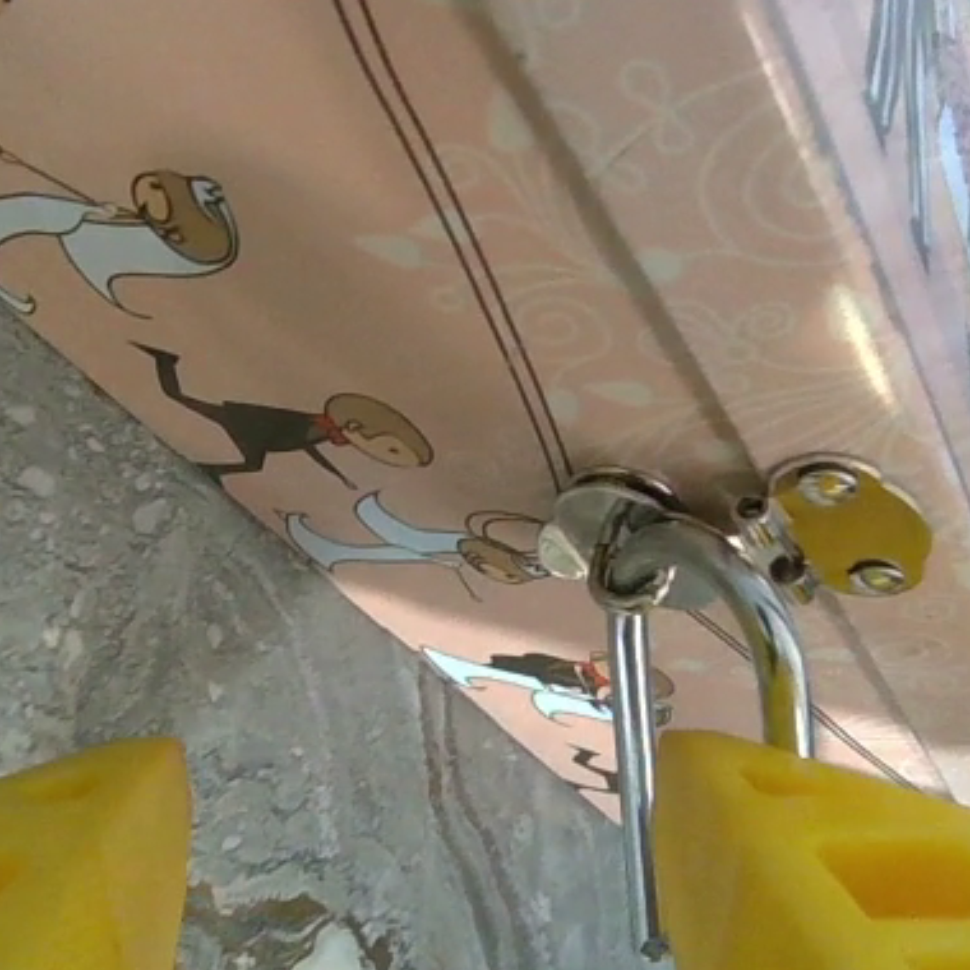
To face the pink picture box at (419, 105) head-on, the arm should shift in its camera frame up.
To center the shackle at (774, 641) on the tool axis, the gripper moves 0.03 m to the right and 0.01 m up.
